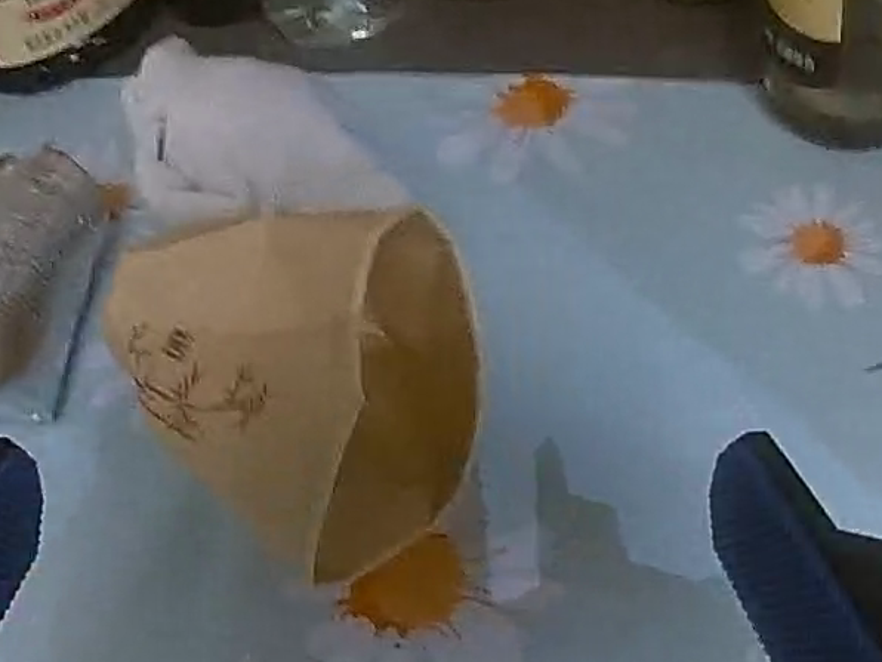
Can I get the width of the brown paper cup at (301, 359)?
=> 0.071 m
